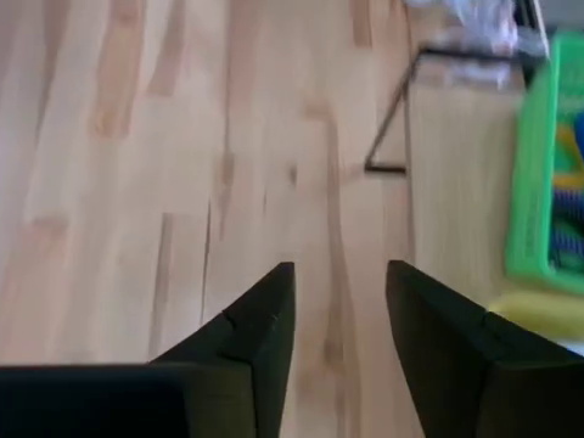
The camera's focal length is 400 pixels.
Relative to the camera, pixel (287, 71) sits at a depth of 45 centimeters.
Relative to the camera, pixel (132, 248) sits at a depth of 38 centimeters.
From where the picture was taken, pixel (129, 198) is about 40 centimeters away.
